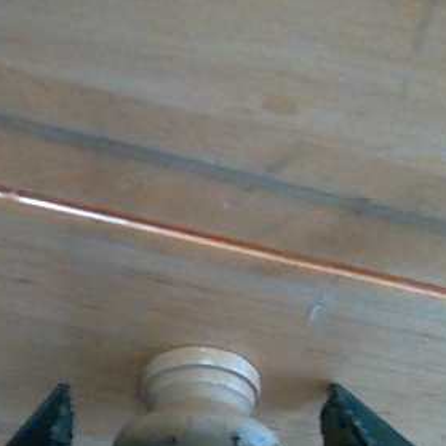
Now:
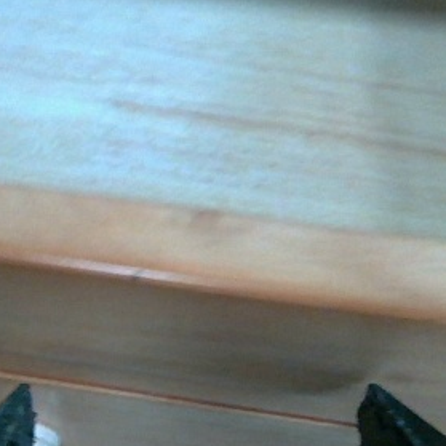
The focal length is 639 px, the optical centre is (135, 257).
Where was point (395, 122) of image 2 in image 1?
out of view
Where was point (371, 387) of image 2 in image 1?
on the gripper
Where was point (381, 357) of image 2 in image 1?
moved
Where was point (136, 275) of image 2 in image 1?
moved
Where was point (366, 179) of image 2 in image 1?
out of view
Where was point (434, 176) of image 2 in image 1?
out of view
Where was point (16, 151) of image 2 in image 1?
out of view
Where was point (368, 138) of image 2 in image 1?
out of view
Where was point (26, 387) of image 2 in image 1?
on the gripper
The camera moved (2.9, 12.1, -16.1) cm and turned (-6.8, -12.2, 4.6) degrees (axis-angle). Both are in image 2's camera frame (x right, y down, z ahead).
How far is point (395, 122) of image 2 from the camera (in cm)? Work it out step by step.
In image 1: out of view, so can't triangulate
Depth by eye: about 26.0 cm
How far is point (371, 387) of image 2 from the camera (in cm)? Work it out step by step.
In image 1: it moves with the camera, so can't triangulate
Depth by eye: about 9.3 cm
